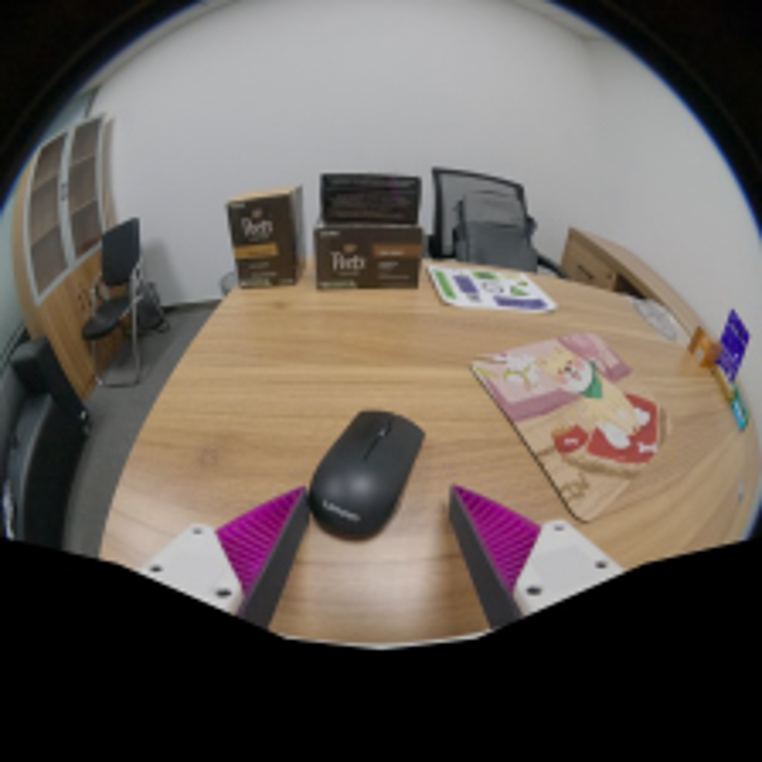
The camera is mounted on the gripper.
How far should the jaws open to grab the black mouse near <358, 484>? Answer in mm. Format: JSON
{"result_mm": 54}
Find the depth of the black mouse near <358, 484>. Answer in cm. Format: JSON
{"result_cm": 17.5}
